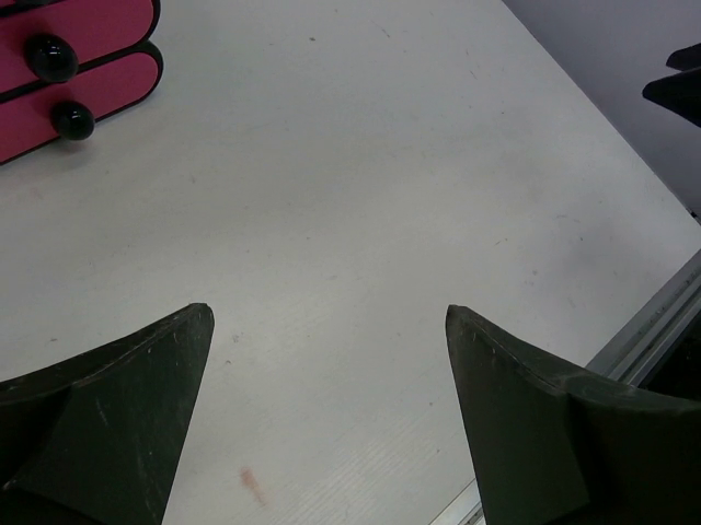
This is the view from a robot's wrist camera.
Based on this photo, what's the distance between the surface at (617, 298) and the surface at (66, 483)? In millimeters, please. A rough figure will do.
565
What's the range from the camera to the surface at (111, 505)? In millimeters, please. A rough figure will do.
89
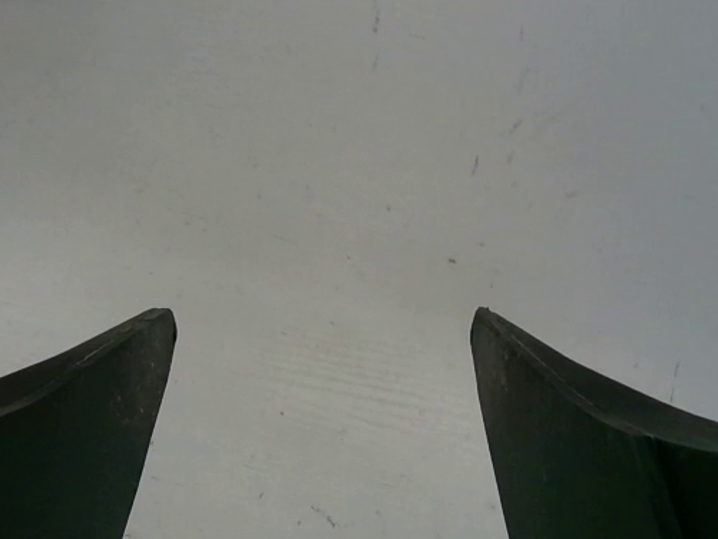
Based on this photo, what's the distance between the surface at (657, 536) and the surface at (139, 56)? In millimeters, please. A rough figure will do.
417
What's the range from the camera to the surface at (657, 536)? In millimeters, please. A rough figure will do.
64
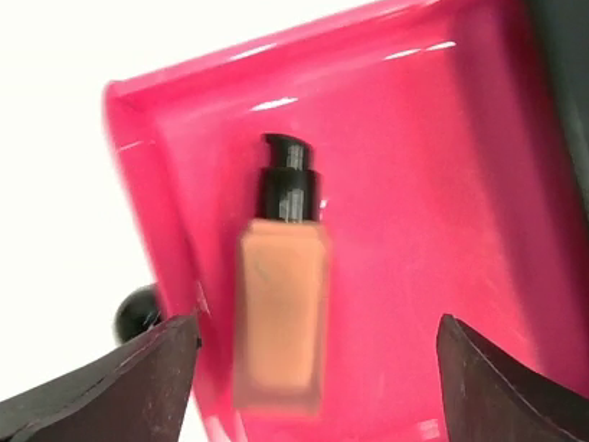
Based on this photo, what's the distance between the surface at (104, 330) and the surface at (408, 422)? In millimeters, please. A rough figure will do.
186
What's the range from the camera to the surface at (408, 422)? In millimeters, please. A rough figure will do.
229
